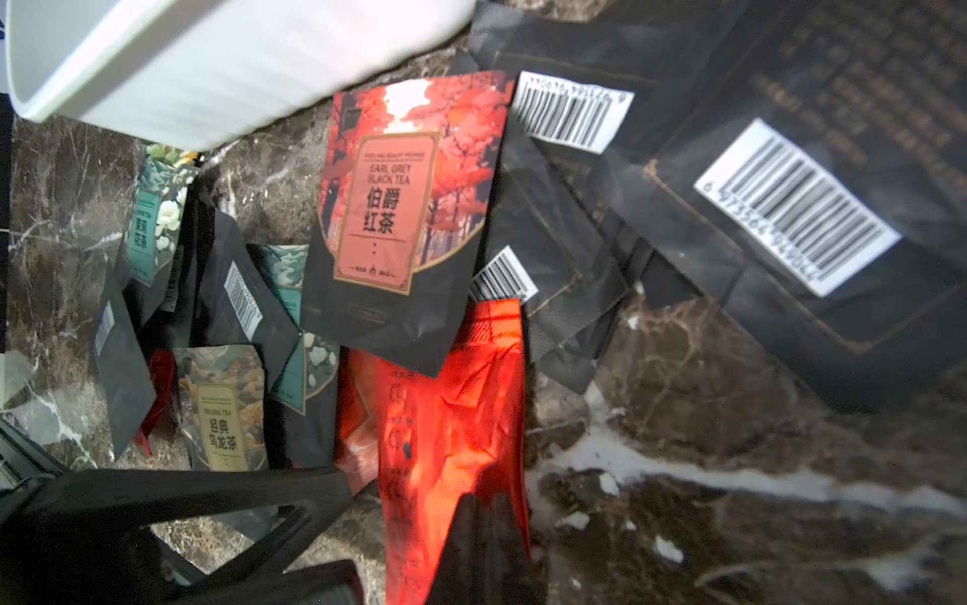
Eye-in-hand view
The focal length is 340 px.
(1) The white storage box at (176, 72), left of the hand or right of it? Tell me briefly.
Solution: From what I can see, left.
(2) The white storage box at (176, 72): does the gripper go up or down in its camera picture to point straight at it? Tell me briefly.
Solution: Up in the wrist-cam view.
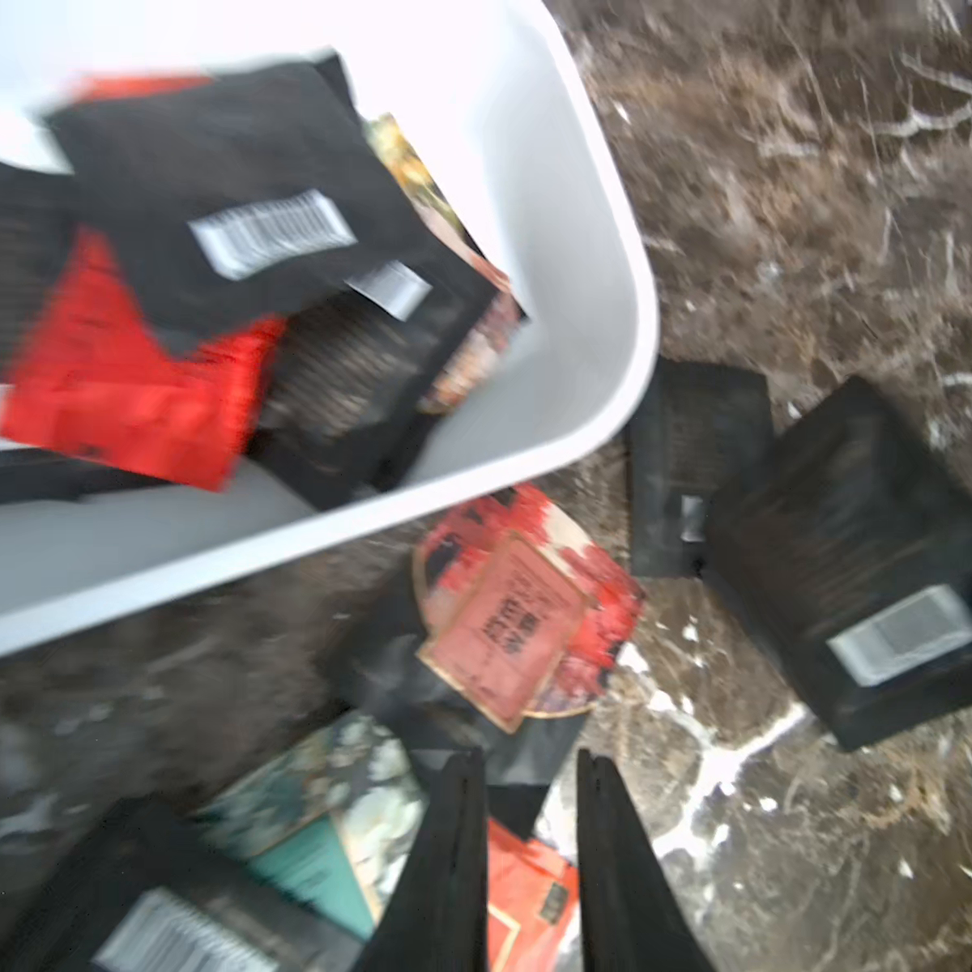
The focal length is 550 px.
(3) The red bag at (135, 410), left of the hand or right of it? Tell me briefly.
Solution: From what I can see, left.
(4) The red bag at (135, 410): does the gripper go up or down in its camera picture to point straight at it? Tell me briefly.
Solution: Up in the wrist-cam view.
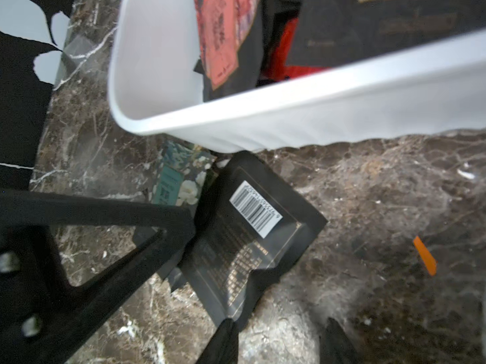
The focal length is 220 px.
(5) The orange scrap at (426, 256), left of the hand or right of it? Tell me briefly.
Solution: From what I can see, right.
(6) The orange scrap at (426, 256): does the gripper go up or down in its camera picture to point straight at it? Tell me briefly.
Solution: Up in the wrist-cam view.
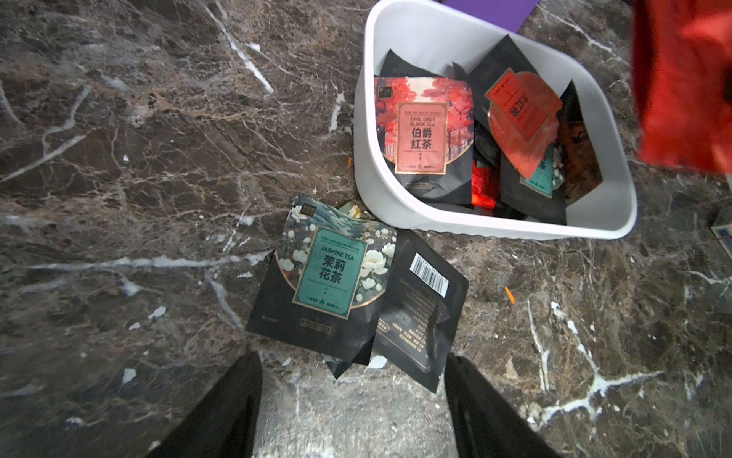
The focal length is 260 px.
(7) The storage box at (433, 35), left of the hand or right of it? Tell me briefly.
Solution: From what I can see, right.
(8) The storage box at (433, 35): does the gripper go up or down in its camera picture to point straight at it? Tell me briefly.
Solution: Up in the wrist-cam view.
